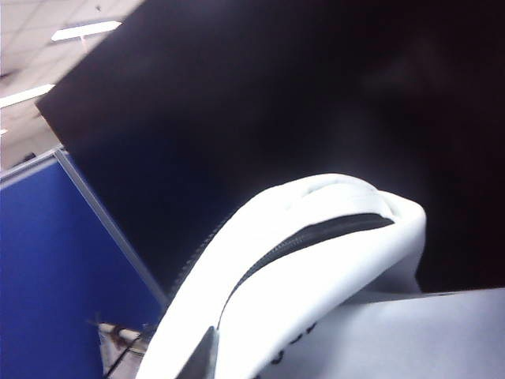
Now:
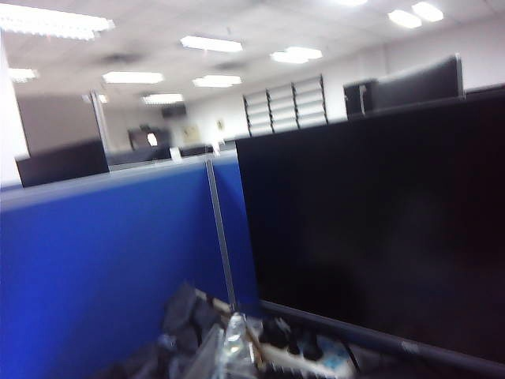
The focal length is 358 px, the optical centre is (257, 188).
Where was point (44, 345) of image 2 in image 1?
out of view
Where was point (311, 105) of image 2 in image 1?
hidden
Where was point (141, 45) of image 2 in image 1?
[11, 58]
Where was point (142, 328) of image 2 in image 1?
out of view
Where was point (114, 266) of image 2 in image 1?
out of view
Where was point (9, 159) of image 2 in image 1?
out of view
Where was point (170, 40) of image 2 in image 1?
[41, 42]
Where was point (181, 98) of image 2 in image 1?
hidden
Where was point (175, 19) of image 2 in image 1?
[34, 16]
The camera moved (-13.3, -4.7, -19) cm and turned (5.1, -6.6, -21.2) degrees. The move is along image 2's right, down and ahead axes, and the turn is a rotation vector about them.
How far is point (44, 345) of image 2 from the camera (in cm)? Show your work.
Match in image 1: out of view, so can't triangulate
Depth ≈ 59.7 cm
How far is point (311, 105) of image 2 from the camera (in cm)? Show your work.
Match in image 1: hidden, so can't triangulate
Depth ≈ 575.4 cm
